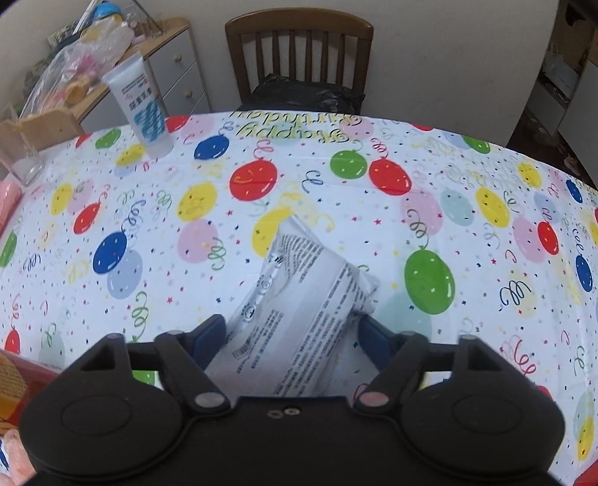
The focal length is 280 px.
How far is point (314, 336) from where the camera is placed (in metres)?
0.132

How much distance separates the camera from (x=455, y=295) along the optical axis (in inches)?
7.16

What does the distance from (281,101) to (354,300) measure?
0.765 meters

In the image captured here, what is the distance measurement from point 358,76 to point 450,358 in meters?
0.854

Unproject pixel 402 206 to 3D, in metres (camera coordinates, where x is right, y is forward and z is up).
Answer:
(0.093, 0.223, 0.041)

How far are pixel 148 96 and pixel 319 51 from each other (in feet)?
2.352

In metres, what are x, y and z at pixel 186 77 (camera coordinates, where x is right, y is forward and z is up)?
(-0.333, 0.689, 0.550)

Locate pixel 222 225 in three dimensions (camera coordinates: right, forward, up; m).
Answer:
(-0.058, 0.222, 0.024)

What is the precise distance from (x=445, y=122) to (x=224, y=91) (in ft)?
2.784

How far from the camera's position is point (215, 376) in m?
0.129

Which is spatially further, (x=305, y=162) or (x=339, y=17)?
(x=339, y=17)

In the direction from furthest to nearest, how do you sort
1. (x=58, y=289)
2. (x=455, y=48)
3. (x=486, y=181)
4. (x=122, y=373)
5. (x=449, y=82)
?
(x=449, y=82) > (x=455, y=48) > (x=486, y=181) > (x=58, y=289) > (x=122, y=373)

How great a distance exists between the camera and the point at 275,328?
0.136 m

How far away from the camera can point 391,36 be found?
2.075 feet

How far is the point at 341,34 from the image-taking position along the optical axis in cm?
61.6

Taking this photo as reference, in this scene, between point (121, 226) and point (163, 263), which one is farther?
point (121, 226)

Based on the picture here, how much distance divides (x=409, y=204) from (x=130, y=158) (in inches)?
12.18

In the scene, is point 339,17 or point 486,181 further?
point 339,17

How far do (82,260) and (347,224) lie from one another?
24.8 cm

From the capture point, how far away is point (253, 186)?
0.789 feet

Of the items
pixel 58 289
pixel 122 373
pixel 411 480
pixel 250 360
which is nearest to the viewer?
pixel 411 480

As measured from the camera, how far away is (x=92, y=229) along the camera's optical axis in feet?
0.754

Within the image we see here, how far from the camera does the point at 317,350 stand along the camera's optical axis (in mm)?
130
